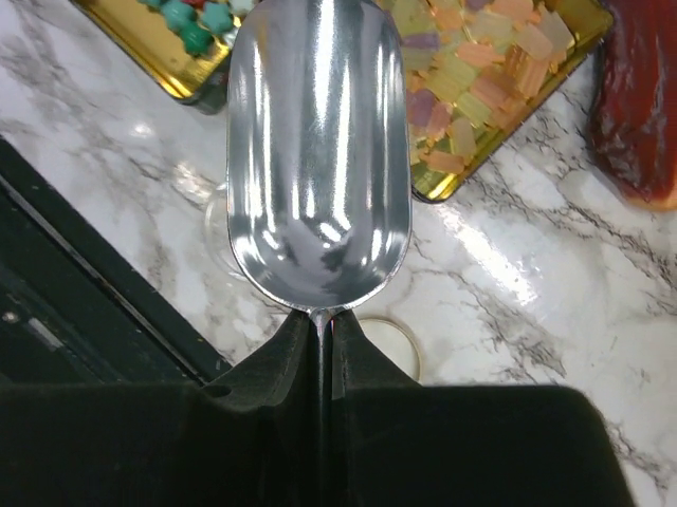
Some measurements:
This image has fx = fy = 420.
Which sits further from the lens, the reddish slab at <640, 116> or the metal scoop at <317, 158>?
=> The reddish slab.
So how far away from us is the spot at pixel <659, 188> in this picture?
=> Approximately 29.9 centimetres.
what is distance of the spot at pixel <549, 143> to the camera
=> Approximately 32.5 centimetres.
